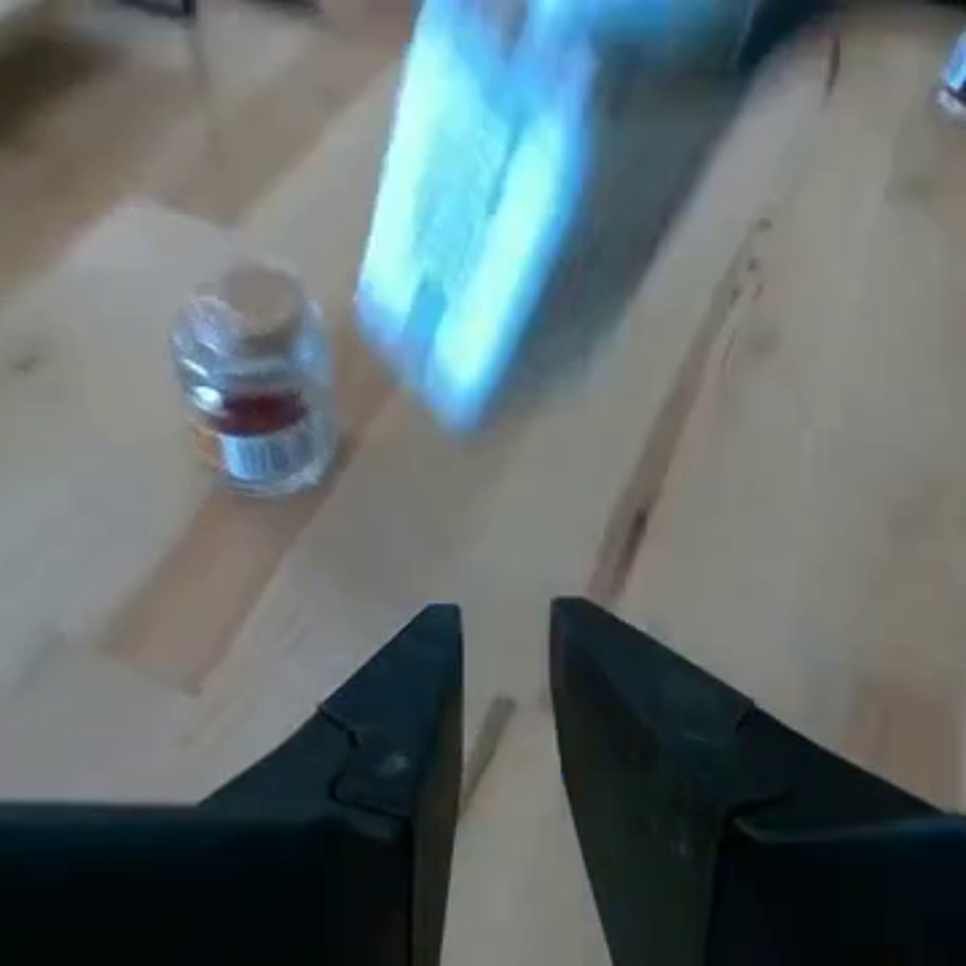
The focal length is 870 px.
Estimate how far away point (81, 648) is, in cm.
22.1
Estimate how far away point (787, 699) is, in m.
0.22
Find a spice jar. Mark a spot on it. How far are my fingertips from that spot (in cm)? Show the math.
Where the fingertips would meet: at (497, 641), depth ~ 11.0 cm
Spice jar: at (253, 358), depth ~ 21.1 cm
Ahead = object depth - fingertip depth = 21.1 - 11.0 = 10.1 cm
Right of the fingertips ~ -5.0 cm
Down from the fingertips ~ -5.1 cm
Distance = sqrt(ahead**2 + right**2 + down**2) = sqrt(10.1**2 + (-5.0)**2 + (-5.1)**2) = 12.4 cm
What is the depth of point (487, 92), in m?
0.13
